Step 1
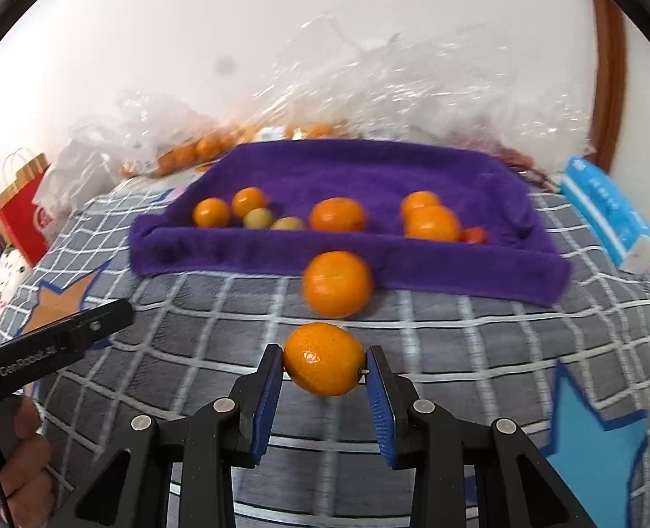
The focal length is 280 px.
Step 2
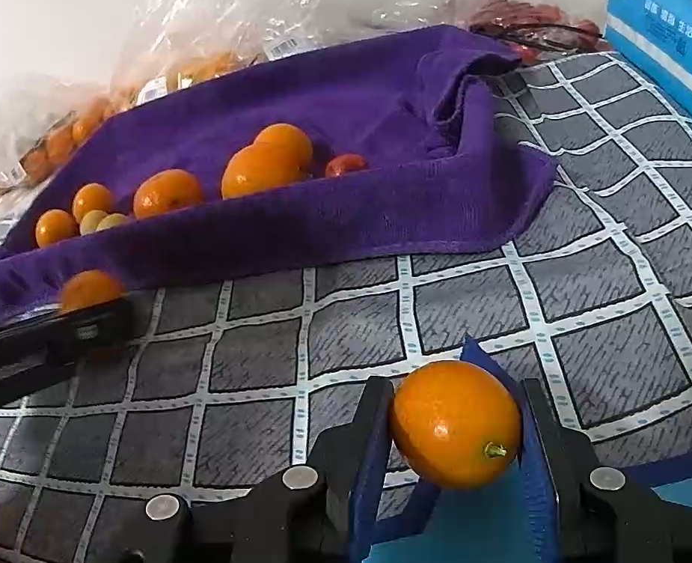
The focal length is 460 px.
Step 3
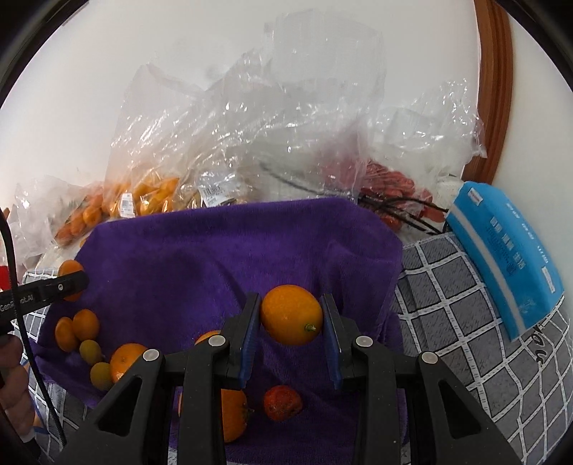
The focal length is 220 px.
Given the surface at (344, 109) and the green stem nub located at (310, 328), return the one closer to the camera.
green stem nub located at (310, 328)
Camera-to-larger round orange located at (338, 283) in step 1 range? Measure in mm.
156
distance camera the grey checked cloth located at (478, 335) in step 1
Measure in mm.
152
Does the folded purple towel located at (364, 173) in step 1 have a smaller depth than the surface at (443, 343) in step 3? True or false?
false
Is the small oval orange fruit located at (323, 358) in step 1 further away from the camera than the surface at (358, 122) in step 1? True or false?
false
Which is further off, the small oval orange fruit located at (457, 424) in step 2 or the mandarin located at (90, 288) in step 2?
mandarin
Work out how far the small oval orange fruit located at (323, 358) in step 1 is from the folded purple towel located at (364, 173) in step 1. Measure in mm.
264
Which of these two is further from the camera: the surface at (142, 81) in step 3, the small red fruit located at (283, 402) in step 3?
surface at (142, 81) in step 3
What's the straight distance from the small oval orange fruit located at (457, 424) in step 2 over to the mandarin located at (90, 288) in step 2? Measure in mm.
173
